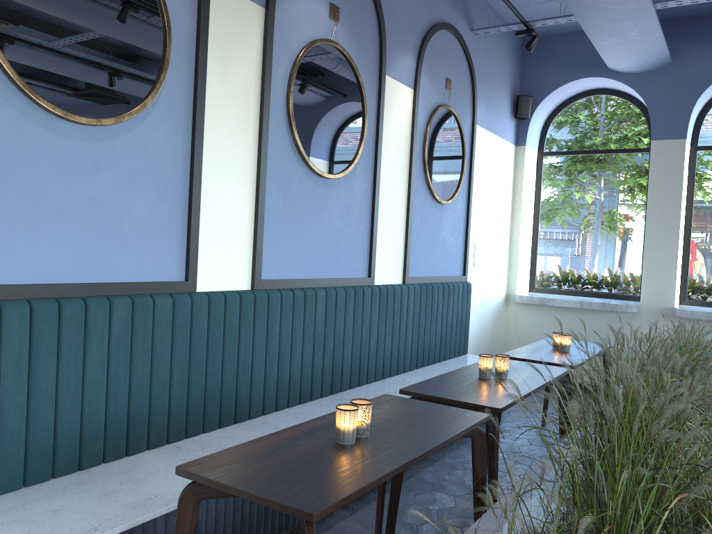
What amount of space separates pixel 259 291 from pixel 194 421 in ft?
2.50

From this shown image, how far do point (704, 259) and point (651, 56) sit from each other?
2187 millimetres

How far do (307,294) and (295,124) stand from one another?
1005mm

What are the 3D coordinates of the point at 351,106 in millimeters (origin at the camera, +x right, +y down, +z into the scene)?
(-30, -1065, 4098)

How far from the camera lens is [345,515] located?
3.25m

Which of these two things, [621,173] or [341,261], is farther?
[621,173]

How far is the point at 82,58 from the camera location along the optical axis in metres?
2.45

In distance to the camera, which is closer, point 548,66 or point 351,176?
point 351,176

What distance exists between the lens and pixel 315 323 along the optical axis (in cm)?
379

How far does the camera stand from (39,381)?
2308 millimetres

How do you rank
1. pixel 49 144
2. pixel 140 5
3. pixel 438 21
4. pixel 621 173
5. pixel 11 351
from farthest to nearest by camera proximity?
pixel 621 173
pixel 438 21
pixel 140 5
pixel 49 144
pixel 11 351

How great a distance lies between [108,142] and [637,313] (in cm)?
555

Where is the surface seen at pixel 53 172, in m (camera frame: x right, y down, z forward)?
(-1.17, -0.36, 2.39)

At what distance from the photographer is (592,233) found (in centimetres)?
708

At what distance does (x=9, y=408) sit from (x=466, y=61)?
4795 millimetres

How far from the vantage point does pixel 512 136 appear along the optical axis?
272 inches

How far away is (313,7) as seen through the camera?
146 inches

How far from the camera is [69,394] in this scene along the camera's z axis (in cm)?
241

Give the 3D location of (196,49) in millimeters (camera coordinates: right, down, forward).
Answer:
(-763, -1039, 2948)

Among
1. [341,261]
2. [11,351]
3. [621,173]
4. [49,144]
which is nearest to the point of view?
[11,351]

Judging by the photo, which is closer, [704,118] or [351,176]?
[351,176]

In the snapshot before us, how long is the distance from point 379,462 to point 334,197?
2387mm

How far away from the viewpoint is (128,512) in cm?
214
